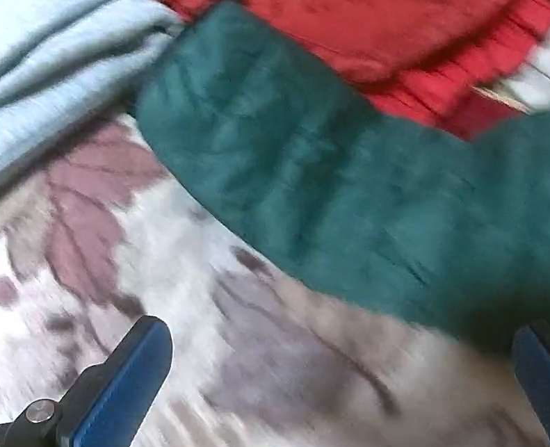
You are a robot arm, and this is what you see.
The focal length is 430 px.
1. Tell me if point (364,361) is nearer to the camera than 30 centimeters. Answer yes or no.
Yes.
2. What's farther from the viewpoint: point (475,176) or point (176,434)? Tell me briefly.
I think point (475,176).
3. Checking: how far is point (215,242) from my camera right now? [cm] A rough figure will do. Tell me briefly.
Around 29 centimeters.
